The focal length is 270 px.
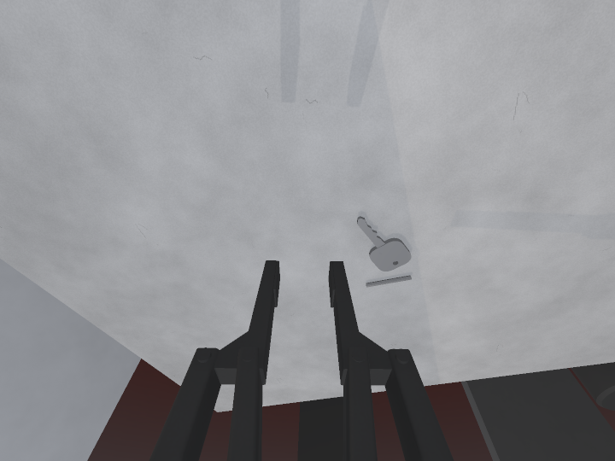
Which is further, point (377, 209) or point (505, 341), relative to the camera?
point (505, 341)

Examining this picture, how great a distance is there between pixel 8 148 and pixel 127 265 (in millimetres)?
100

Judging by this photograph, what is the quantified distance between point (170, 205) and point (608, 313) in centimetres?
36.5

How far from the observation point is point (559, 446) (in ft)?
3.312

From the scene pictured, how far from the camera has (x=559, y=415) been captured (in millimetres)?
1071

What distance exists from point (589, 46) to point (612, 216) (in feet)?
0.375

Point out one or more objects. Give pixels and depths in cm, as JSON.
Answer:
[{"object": "key", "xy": [385, 249], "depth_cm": 19.2}]

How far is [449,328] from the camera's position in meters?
0.253

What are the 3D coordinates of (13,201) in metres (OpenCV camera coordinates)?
(-0.196, -0.019, 0.181)

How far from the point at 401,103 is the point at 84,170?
18.8 centimetres

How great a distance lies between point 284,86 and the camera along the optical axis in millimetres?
135

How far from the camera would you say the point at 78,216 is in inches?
7.34

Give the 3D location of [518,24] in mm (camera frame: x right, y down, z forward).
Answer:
(92, -90, 117)

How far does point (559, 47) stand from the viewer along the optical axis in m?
0.122

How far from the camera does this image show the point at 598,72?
12.7 cm

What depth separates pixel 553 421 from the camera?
3.493 ft

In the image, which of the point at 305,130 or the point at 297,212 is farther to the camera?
the point at 297,212

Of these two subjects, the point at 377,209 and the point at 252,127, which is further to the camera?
the point at 377,209
